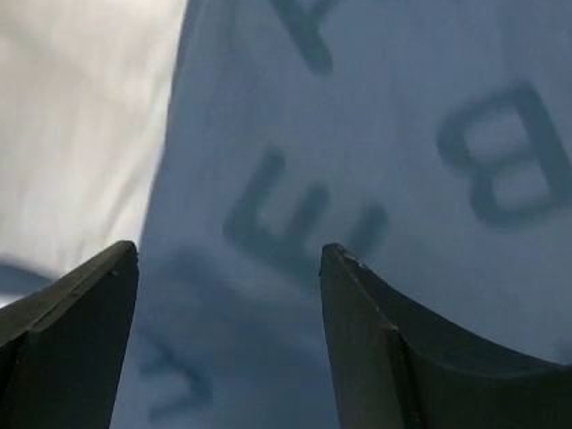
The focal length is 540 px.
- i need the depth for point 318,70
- Depth: 0.252 m.
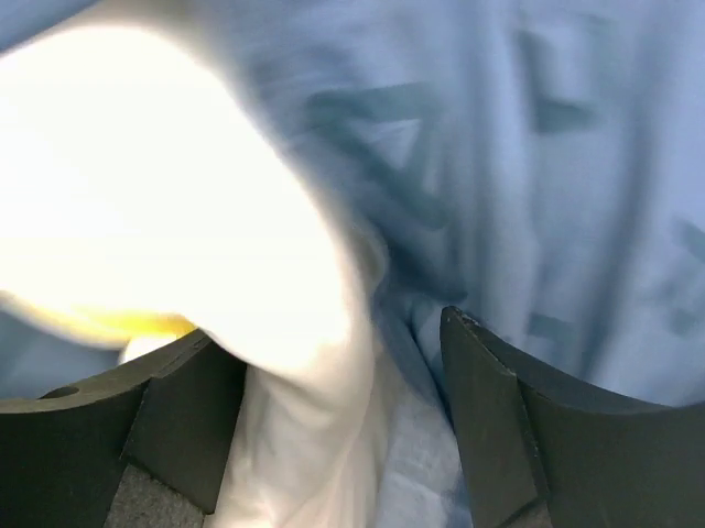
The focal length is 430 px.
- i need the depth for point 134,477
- Depth: 0.072 m.
